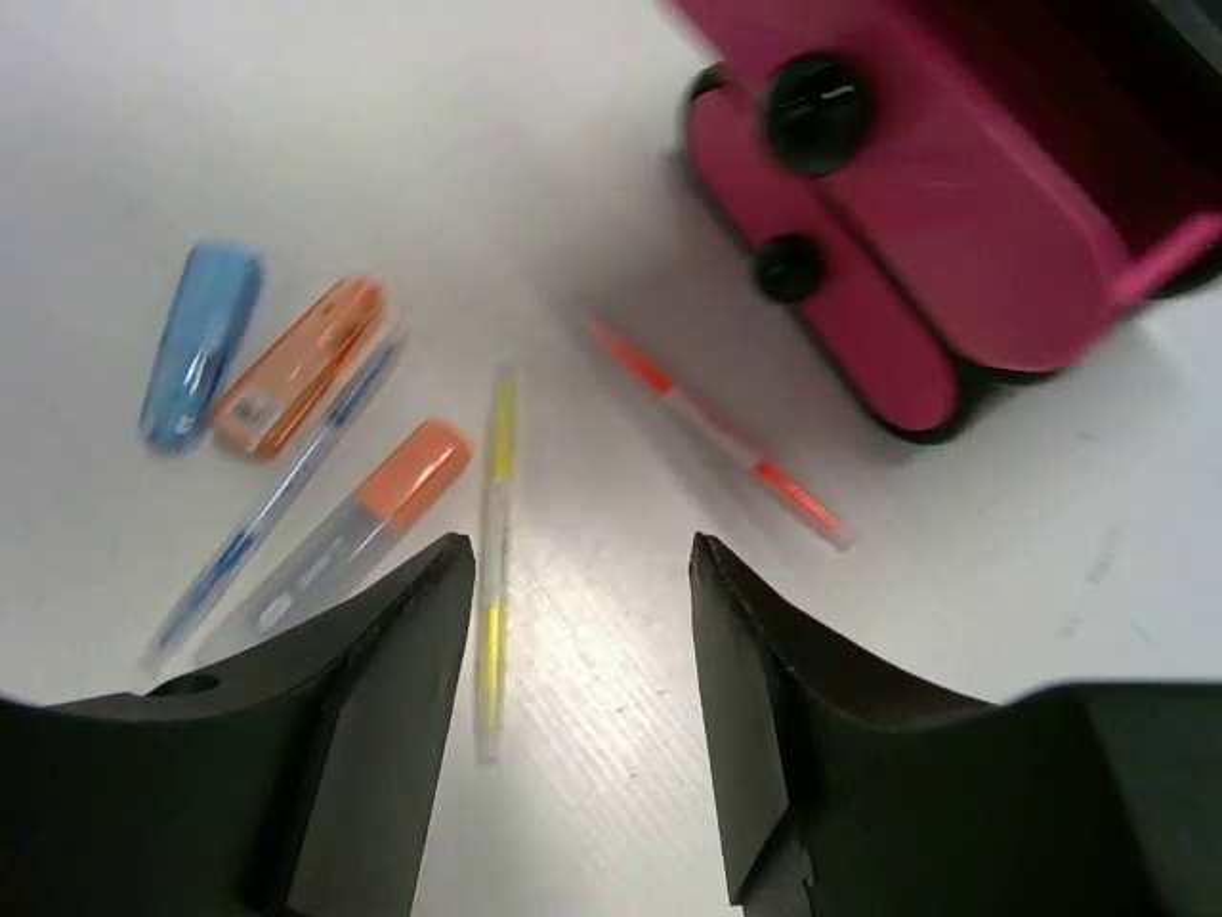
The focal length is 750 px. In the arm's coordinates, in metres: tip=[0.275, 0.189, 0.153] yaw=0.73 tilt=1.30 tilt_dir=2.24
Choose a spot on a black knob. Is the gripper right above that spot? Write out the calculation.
Black knob: at (816, 100)
Going straight down, the gripper lands at: (508, 659)
Error right in the image ~ 0.053 m
Error up in the image ~ 0.113 m
Image right, in the arm's axes = (cos(yaw), sin(yaw)) = (cos(0.73), sin(0.73)) = (0.745, 0.667)
Image up, in the arm's axes = (-sin(yaw), cos(yaw)) = (-0.667, 0.745)
Move = error right * image right + error up * image up = 0.053 * (0.745, 0.667) + 0.113 * (-0.667, 0.745) = (-0.036, 0.120) m
New position = tip + move = (0.275, 0.189) + (-0.036, 0.120) = (0.239, 0.309) m
Distance to move = sqrt((-0.036)**2 + 0.120**2) = 0.125 m
Lined up (within 0.02 m)? 0.125 >= 0.02, so no
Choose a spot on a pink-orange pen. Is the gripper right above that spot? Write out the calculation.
Pink-orange pen: at (625, 354)
Going straight down, the gripper lands at: (508, 659)
Error right in the image ~ 0.042 m
Error up in the image ~ 0.131 m
Image right, in the arm's axes = (cos(yaw), sin(yaw)) = (cos(0.73), sin(0.73)) = (0.745, 0.667)
Image up, in the arm's axes = (-sin(yaw), cos(yaw)) = (-0.667, 0.745)
Move = error right * image right + error up * image up = 0.042 * (0.745, 0.667) + 0.131 * (-0.667, 0.745) = (-0.056, 0.126) m
New position = tip + move = (0.275, 0.189) + (-0.056, 0.126) = (0.219, 0.315) m
Distance to move = sqrt((-0.056)**2 + 0.126**2) = 0.138 m
Lined up (within 0.02 m)? 0.138 >= 0.02, so no
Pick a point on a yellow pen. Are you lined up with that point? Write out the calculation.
Yellow pen: at (503, 421)
Going straight down, the gripper lands at: (508, 659)
Error right in the image ~ -0.008 m
Error up in the image ~ 0.093 m
Image right, in the arm's axes = (cos(yaw), sin(yaw)) = (cos(0.73), sin(0.73)) = (0.745, 0.667)
Image up, in the arm's axes = (-sin(yaw), cos(yaw)) = (-0.667, 0.745)
Move = error right * image right + error up * image up = -0.008 * (0.745, 0.667) + 0.093 * (-0.667, 0.745) = (-0.068, 0.064) m
New position = tip + move = (0.275, 0.189) + (-0.068, 0.064) = (0.207, 0.253) m
Distance to move = sqrt((-0.068)**2 + 0.064**2) = 0.093 m
Lined up (within 0.02 m)? 0.093 >= 0.02, so no
